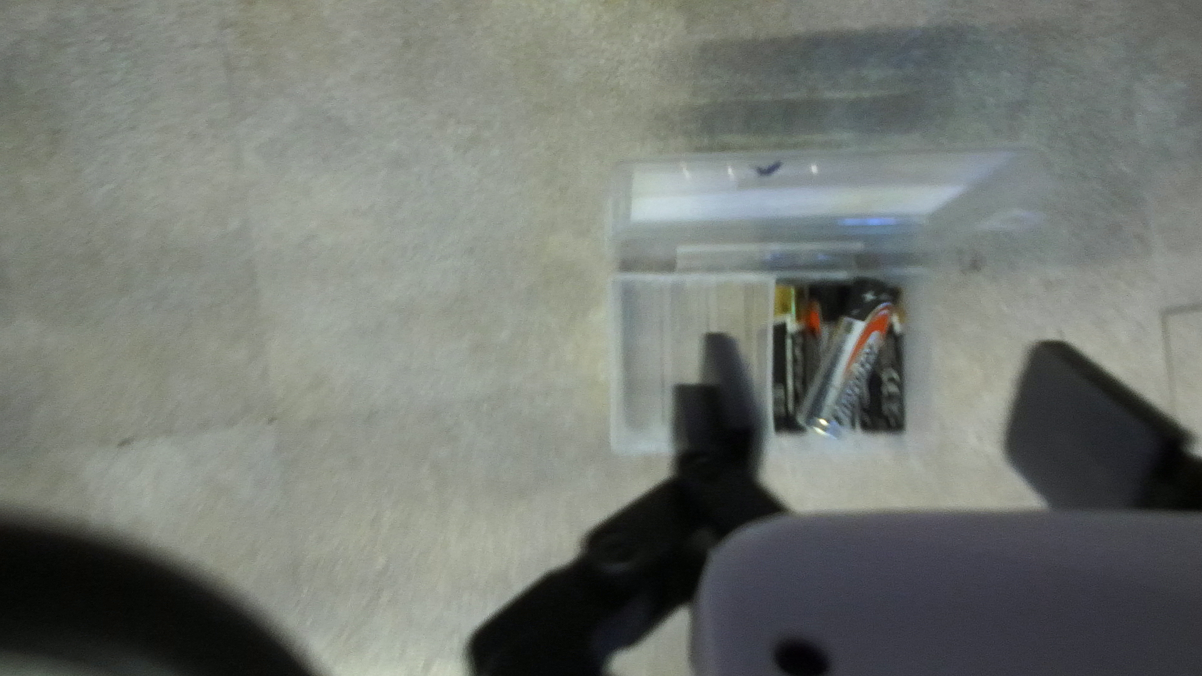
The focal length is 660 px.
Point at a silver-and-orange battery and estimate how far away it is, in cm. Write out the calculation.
Position in the image: (857, 338)
Edge pixels: (819, 432), (877, 281)
Apparent size = √((877 − 819)² + (432 − 281)²) = 162 px
Actual size ≈ 4.9 cm
Depth = focal length × actual size ÷ apparent size = 660 × 4.9 ÷ 162 = 20.0 cm
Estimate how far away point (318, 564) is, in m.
0.232
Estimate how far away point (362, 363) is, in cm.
23.0
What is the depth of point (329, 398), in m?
0.231
